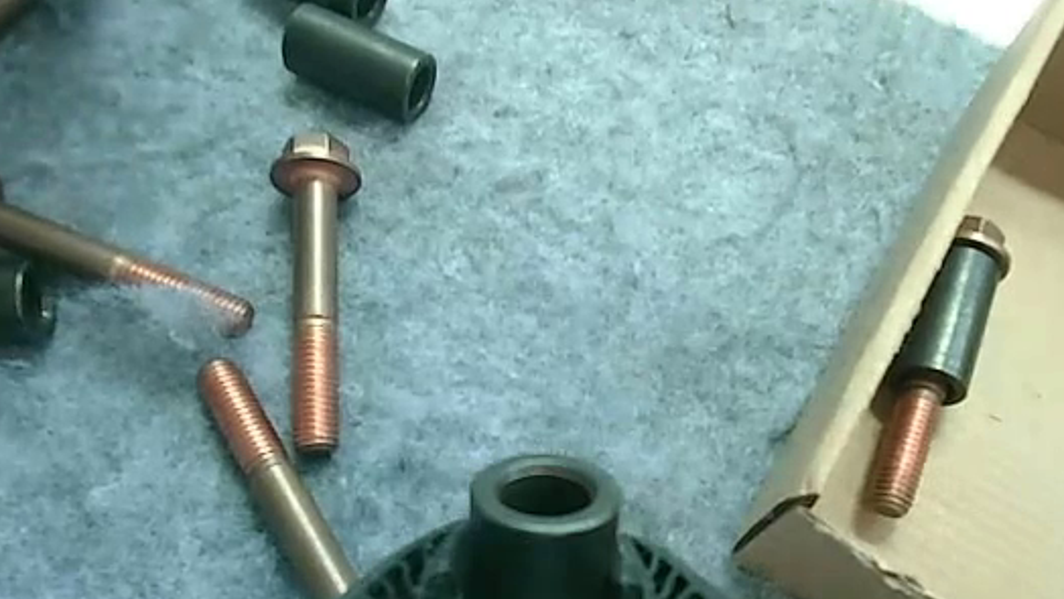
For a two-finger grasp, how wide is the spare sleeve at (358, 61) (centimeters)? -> 1.8 centimeters
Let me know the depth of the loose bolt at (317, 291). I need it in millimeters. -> 204 millimeters
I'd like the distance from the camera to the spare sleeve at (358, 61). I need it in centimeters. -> 22.3 centimeters
